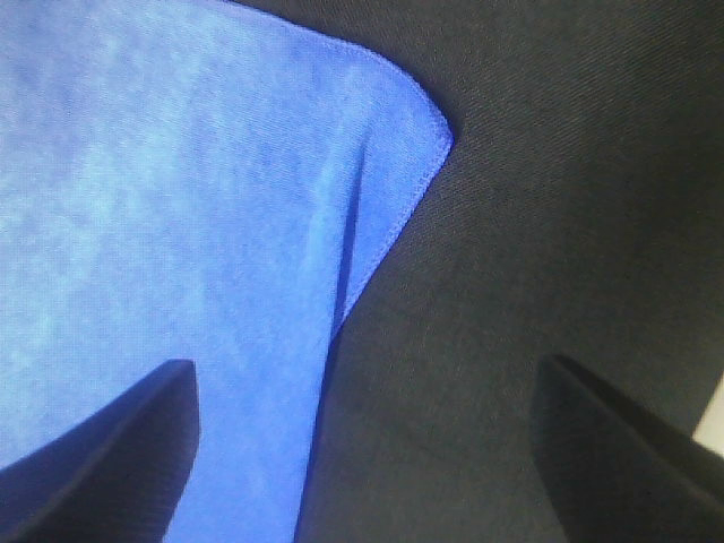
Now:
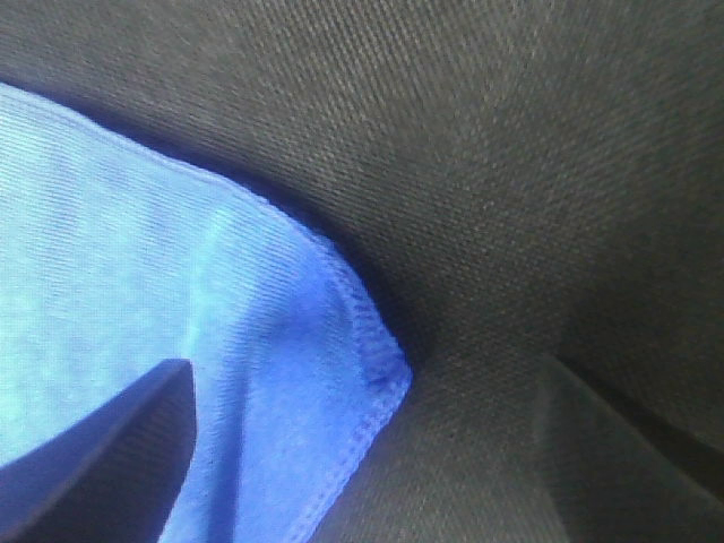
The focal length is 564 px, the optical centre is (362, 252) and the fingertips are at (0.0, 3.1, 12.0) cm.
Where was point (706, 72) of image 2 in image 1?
out of view
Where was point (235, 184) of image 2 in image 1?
[364, 48]
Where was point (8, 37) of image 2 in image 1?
out of view
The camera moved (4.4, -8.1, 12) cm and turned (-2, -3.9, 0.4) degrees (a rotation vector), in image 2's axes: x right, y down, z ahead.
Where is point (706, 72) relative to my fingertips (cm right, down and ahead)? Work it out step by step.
In image 1: out of view, so can't triangulate
Depth: about 10.2 cm
Right of the camera = (x - centre x) * depth / focal length = (706 - 362) * 10.2 / 564 = 6.2 cm
Down from the camera = (y - centre y) * depth / focal length = (72 - 252) * 10.2 / 564 = -3.3 cm
From the fingertips = (right, down, depth) - fingertips = (6.2, -3.3, 10.2) - (0.0, 3.1, 12.0) = (6.2, -6.4, -1.8) cm
Would the fingertips close on that exact spot? no
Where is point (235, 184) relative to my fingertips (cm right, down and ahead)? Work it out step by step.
In image 1: (364, 48)
Lens distortion: small
Corrected for the turn = (364, 48) rotated by (2, 3.9, -0.4) degrees = (401, 25)
Shift in x = 401 - 235 = 166 px
Pixels from centre = 401 - 362 = 39 px
Depth = (focal length * move right - pixels from centre * move ahead) / shift = (564 * 4.4 - 39 * 12) / 166 = (2481.6 - 468) / 166 = 2013.6 / 166 = 12.1 cm
Right of the camera = (x - centre x) * depth / focal length = (235 - 362) * 12.1 / 564 = -2.7 cm
Down from the camera = (y - centre y) * depth / focal length = (184 - 252) * 12.1 / 564 = -1.5 cm
From the fingertips = (right, down, depth) - fingertips = (-2.7, -1.5, 12.1) - (0.0, 3.1, 12.0) = (-2.7, -4.6, 0.1) cm
Would the fingertips close on that exact spot? no
